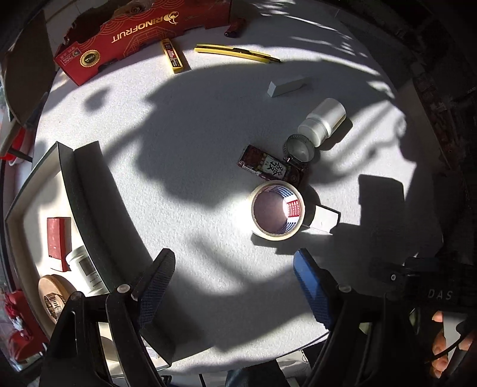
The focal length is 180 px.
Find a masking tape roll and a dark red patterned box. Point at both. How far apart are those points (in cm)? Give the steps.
Masking tape roll: pixel (278, 211), depth ≈ 18.0 cm
Dark red patterned box: pixel (273, 167), depth ≈ 17.3 cm
Offset in the image plane ≈ 4.4 cm
Depth offset = 18.0 - 17.3 = 0.7 cm
Total distance = sqrt(offset in the image plane^2 + depth offset^2) = sqrt(4.4^2 + 0.7^2) = 4.5 cm
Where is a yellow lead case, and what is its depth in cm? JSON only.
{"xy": [174, 56], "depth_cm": 18.2}
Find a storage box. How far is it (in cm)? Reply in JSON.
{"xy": [86, 205], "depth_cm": 15.8}
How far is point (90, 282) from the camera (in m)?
0.117
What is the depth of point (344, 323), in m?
0.048
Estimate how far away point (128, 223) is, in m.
0.166
